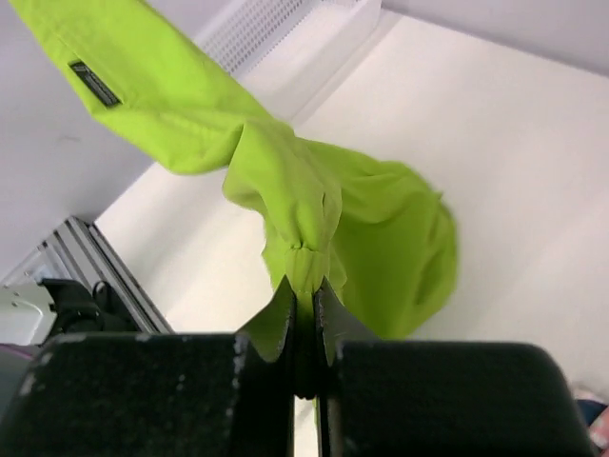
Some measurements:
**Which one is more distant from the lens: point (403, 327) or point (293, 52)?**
Point (293, 52) is farther.

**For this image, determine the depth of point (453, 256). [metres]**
Approximately 0.483 meters.

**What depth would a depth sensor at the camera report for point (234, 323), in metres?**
Looks like 0.546 meters.

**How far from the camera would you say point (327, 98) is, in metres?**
Roughly 0.682 meters from the viewpoint.

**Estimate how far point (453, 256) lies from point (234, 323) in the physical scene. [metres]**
0.321 meters or so.

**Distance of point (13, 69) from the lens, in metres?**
Close to 0.557 meters.

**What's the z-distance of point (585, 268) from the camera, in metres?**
Approximately 0.444 meters.

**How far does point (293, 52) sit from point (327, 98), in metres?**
Roughly 0.174 meters in a straight line.

